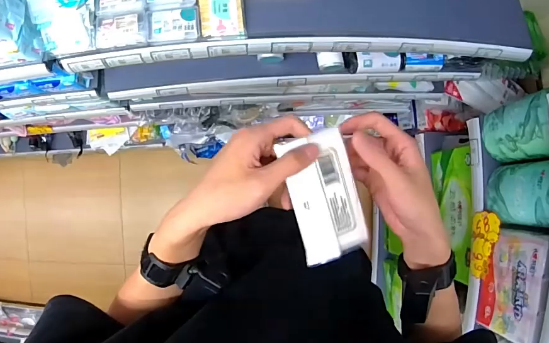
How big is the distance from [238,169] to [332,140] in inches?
3.81

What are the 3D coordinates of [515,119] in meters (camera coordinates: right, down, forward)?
(0.556, -0.112, 0.755)

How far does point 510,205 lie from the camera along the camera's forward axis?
30.99 inches

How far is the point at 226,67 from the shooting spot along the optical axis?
2.508 feet

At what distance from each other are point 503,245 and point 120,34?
93.2 centimetres

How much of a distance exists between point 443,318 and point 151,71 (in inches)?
27.47

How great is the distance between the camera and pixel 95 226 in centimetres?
160.6

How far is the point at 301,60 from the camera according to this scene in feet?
2.591

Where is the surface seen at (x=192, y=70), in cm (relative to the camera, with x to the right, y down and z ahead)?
(-16.3, -20.8, 77.0)

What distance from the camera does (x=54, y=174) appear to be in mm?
1524

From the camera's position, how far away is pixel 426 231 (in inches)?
14.89

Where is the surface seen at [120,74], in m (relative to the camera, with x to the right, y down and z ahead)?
(-0.324, -0.211, 0.770)

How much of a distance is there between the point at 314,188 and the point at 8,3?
19.11 inches

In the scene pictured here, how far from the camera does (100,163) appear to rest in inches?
63.09

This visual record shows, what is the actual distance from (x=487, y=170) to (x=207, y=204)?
0.825 m

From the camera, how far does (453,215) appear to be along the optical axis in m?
1.113

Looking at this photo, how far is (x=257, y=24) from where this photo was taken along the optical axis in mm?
580
